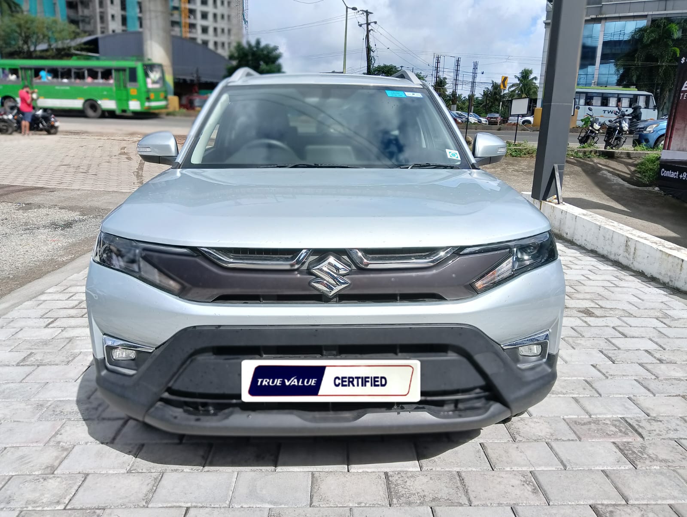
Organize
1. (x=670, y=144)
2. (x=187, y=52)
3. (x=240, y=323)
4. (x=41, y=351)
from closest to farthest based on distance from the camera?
(x=240, y=323) → (x=41, y=351) → (x=670, y=144) → (x=187, y=52)

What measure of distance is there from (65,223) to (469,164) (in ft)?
20.3

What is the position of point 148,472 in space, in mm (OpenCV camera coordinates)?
(-795, 874, 2275)

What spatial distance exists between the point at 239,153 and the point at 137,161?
11.8 metres

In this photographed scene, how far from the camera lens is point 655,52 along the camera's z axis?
4862 centimetres

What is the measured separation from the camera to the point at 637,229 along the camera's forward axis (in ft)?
25.5

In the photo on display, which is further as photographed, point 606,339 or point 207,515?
point 606,339

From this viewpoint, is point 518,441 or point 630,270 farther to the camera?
point 630,270

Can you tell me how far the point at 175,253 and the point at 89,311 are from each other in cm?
46

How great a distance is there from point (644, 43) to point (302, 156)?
2221 inches

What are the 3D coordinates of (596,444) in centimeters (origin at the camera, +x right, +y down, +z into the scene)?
(115, 84, 253)

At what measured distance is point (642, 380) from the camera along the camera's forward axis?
10.5 ft

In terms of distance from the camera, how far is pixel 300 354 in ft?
6.45

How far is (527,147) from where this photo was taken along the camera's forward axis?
13.9 meters

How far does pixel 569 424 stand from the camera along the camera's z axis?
8.89 feet

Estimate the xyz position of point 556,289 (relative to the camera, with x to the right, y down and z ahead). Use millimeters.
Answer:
(828, 121, 2168)

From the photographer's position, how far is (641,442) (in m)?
2.55

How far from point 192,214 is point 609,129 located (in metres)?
17.8

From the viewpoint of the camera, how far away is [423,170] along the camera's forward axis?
2896mm

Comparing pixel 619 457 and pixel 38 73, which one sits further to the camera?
pixel 38 73

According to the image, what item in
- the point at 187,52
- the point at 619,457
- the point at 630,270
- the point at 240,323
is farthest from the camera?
the point at 187,52

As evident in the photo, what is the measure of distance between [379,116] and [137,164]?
11413 mm

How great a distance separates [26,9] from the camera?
188ft
